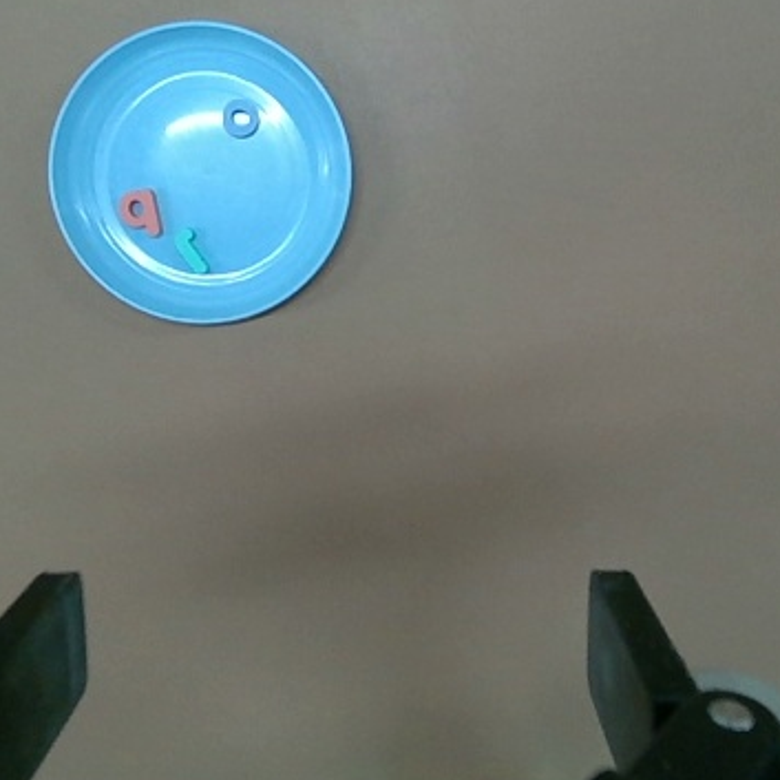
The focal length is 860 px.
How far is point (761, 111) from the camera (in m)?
0.601
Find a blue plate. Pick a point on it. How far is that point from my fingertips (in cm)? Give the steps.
Where the fingertips would meet: at (339, 589), depth ≈ 16.4 cm
Blue plate: at (197, 157), depth ≈ 57.9 cm
Ahead = object depth - fingertip depth = 57.9 - 16.4 = 41.5 cm
Right of the fingertips ≈ -12.2 cm
Down from the fingertips ≈ -13.5 cm
Distance = √(ahead² + right² + down²) = √(41.5² + (-12.2)² + (-13.5)²) = 45.3 cm
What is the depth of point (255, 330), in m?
0.596
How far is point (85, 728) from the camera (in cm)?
61.5
